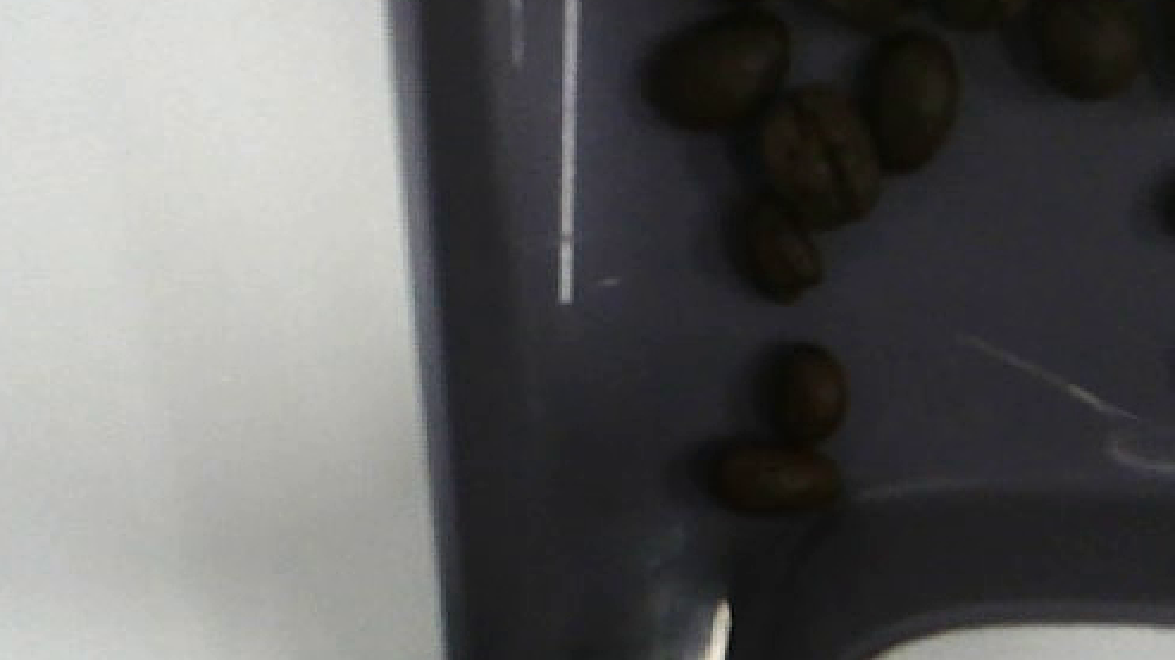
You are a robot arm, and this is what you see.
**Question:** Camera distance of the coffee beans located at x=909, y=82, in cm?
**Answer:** The coffee beans located at x=909, y=82 sits about 10.6 cm away.

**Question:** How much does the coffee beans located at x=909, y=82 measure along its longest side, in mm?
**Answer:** It's 12 mm long.

